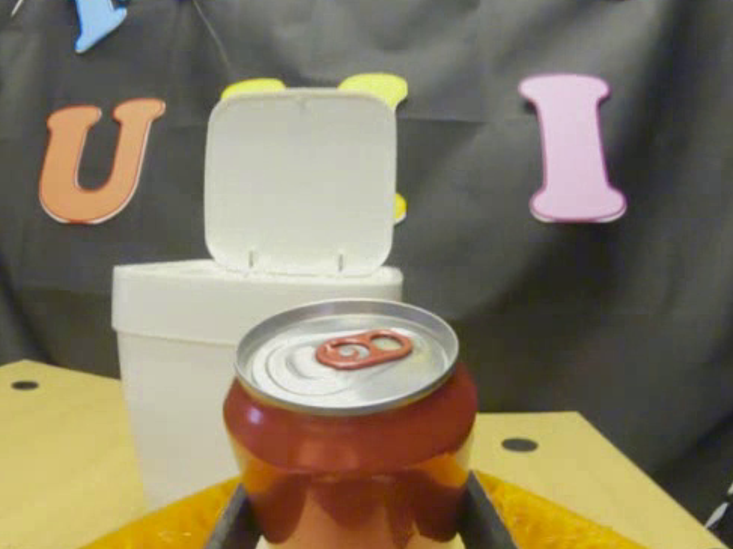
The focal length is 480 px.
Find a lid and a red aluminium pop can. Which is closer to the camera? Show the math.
Lid: at (303, 143), depth: about 45.9 cm
Red aluminium pop can: at (349, 399), depth: about 9.4 cm
Depths: 9.4 < 45.9
Closer to the camera: red aluminium pop can
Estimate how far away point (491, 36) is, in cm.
79.9
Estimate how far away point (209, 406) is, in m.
0.295
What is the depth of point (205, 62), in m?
0.860
